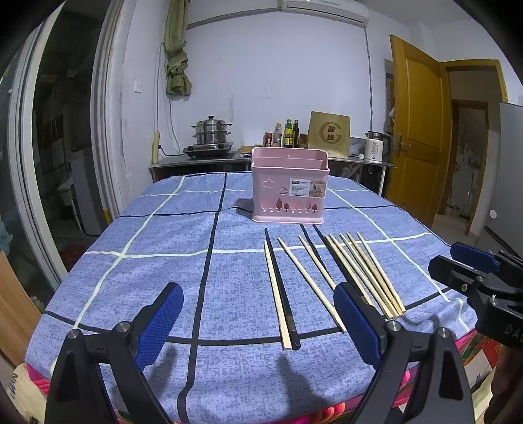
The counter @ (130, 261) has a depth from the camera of 26.8 centimeters.
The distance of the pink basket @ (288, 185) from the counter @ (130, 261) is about 30.4 centimeters.
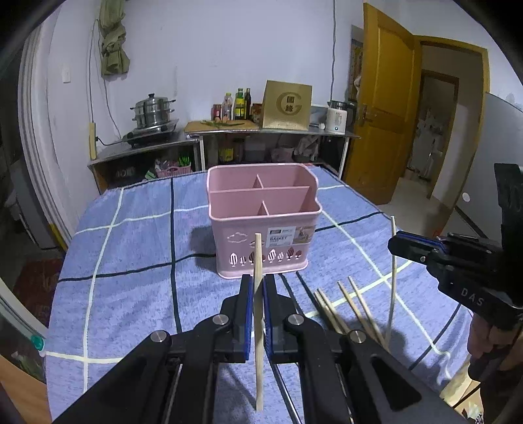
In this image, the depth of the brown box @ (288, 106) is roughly 103.2 centimeters.
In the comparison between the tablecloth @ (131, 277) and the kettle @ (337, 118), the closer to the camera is the tablecloth.
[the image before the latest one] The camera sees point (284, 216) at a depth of 39.2 centimeters.
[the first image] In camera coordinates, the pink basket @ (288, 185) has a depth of 36.2 centimeters.
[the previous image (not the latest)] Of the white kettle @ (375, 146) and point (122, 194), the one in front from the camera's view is point (122, 194).
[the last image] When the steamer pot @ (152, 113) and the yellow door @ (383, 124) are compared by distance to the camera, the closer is the steamer pot.
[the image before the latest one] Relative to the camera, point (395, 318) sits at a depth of 17.6 centimeters.
